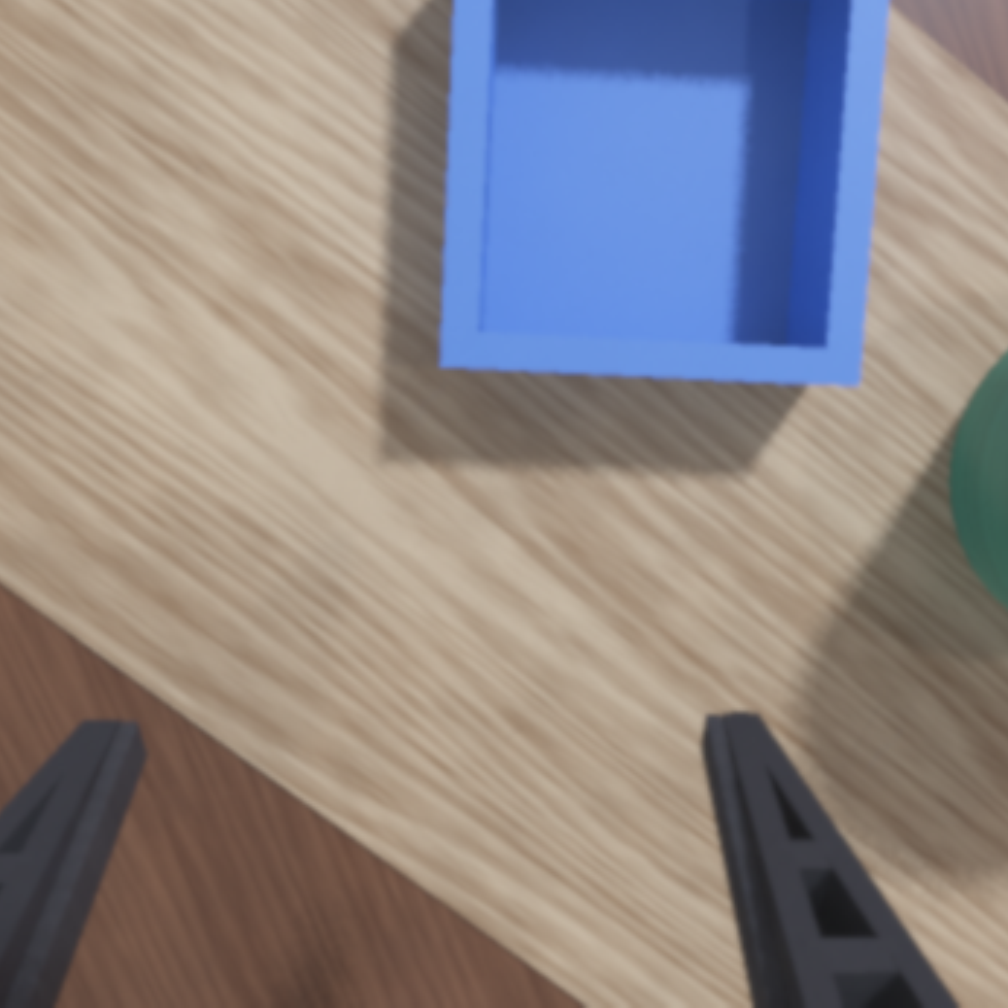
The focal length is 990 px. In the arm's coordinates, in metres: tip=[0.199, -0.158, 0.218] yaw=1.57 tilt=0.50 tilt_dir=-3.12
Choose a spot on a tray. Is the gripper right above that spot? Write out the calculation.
Tray: pixel (662, 132)
Going straight down, the gripper lands at: (475, 529)
Offset right in the picture ≈ 0.047 m
Offset up in the picture ≈ 0.101 m
Picture right, in the arm's axes = (cos(yaw), sin(yaw)) = (cos(1.57), sin(1.57)) = (0.001, 1.000)
Picture up, in the arm's axes = (-sin(yaw), cos(yaw)) = (-1.000, 0.001)
Move = offset right * picture right + offset up * picture up = 0.047 * (0.001, 1.000) + 0.101 * (-1.000, 0.001) = (-0.101, 0.047) m
New position = tip + move = (0.199, -0.158) + (-0.101, 0.047) = (0.098, -0.111) m
Distance to move = sqrt((-0.101)^2 + 0.047^2) = 0.111 m
Lined up (within 0.02 m)? 0.111 >= 0.02, so no
